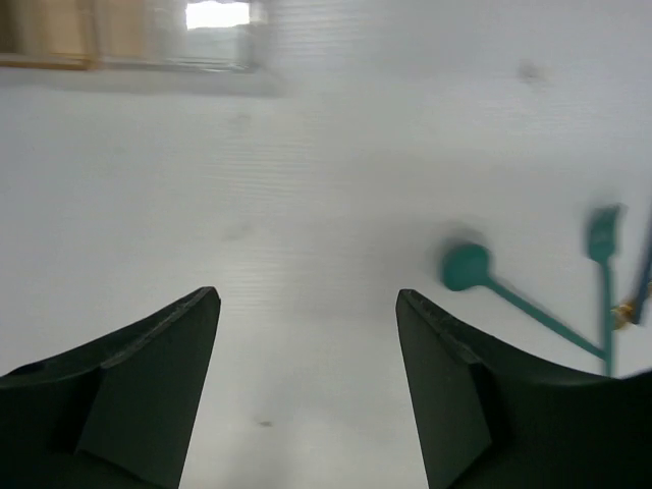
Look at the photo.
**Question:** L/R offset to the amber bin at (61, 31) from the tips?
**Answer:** Left 16.6 cm.

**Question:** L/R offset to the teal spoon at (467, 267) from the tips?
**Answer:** Right 11.3 cm.

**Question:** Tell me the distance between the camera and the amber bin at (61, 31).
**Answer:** 25.7 cm.

